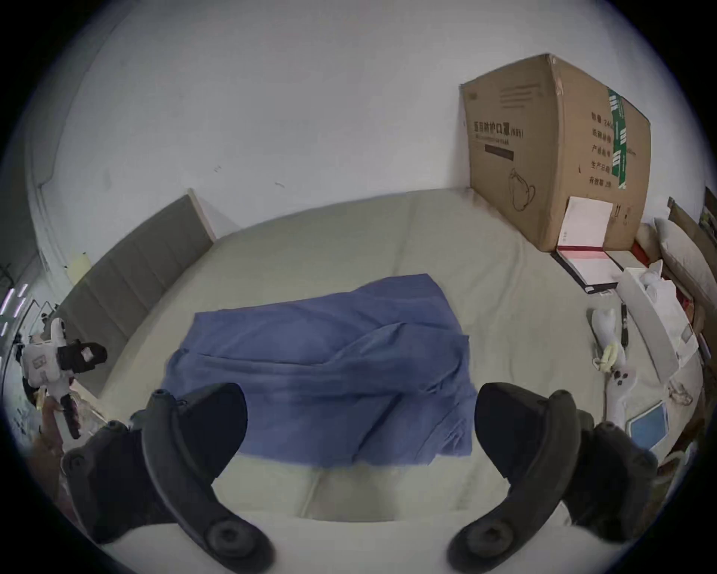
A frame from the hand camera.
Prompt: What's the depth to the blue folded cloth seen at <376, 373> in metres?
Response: approximately 0.28 metres

